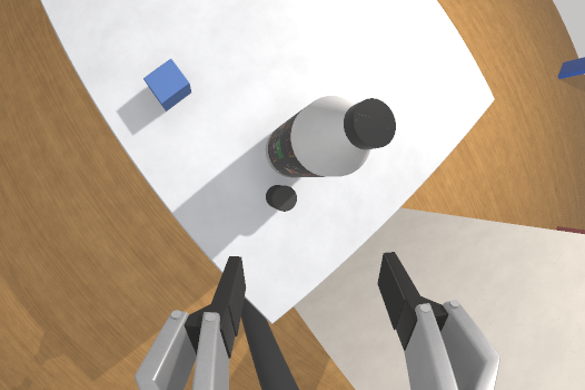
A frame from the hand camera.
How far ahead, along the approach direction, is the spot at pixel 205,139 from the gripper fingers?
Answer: 18.1 centimetres from the fingertips.
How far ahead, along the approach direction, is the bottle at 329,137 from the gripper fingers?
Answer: 6.0 centimetres from the fingertips.
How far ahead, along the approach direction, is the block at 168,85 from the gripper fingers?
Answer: 15.7 centimetres from the fingertips.
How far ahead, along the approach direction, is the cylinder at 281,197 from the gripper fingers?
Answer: 14.4 centimetres from the fingertips.
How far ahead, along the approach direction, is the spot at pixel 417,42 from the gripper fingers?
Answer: 32.2 centimetres from the fingertips.
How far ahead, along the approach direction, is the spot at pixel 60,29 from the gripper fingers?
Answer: 18.2 centimetres from the fingertips.
